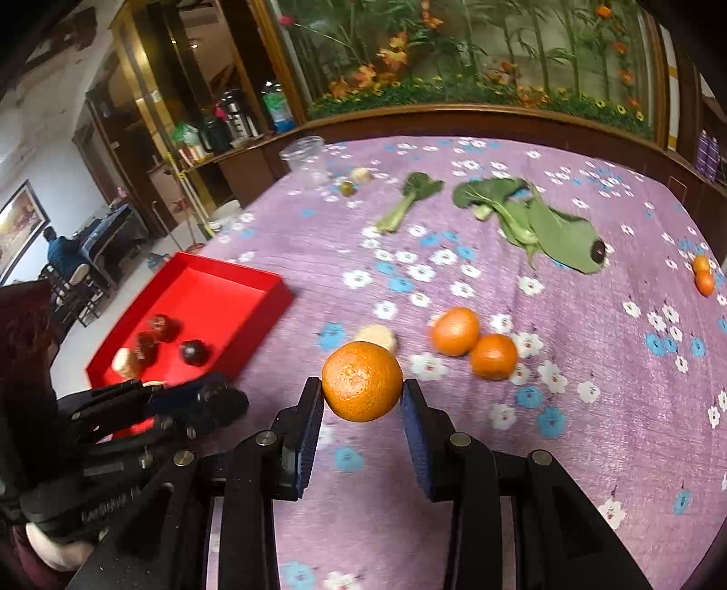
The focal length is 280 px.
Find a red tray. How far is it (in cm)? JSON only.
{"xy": [273, 291], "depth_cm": 25.1}
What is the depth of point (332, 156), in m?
0.564
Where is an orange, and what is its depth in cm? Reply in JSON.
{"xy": [362, 381], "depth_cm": 10.6}
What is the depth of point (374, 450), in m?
0.165
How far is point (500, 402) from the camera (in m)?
0.162
